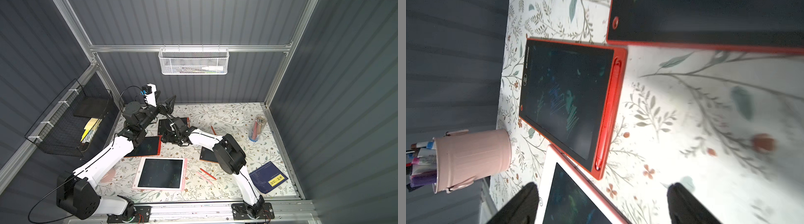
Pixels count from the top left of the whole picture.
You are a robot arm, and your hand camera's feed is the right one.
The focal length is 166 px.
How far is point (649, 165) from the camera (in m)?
0.15
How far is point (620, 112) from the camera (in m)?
0.18
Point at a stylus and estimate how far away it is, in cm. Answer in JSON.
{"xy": [607, 116], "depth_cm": 18.3}
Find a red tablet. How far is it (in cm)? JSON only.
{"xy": [566, 101], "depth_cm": 23.2}
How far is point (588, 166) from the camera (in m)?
0.20
